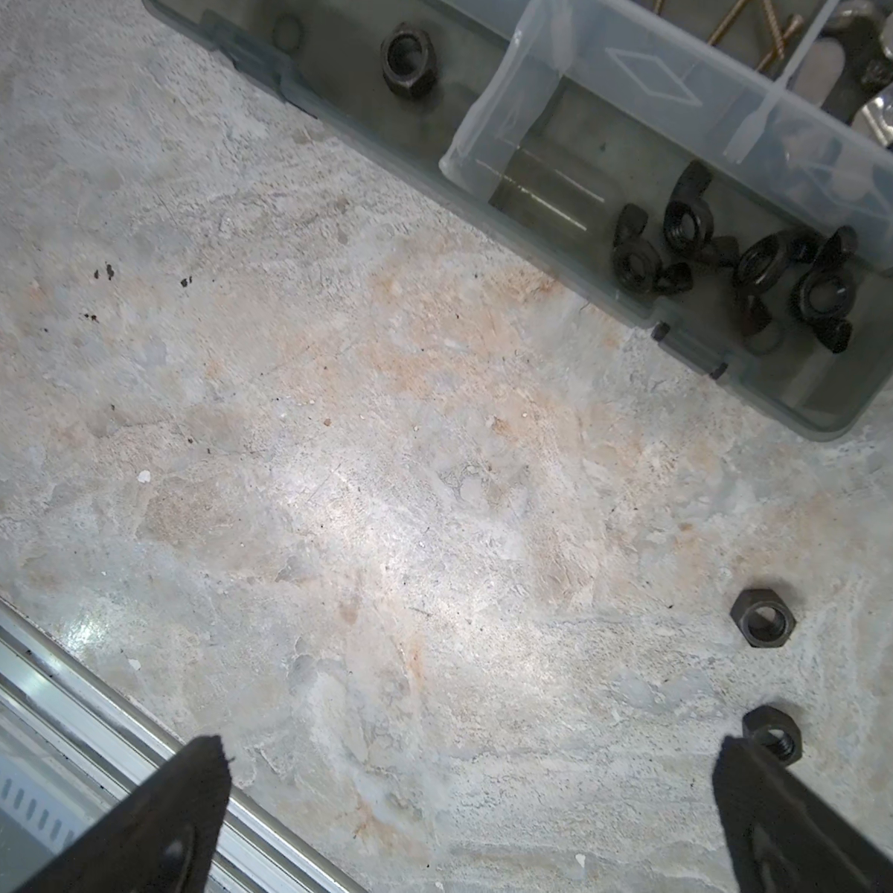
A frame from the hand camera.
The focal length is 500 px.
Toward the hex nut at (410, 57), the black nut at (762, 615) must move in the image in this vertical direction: up.
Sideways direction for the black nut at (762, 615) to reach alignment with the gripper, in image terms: left.
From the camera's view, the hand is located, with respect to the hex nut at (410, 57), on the right.
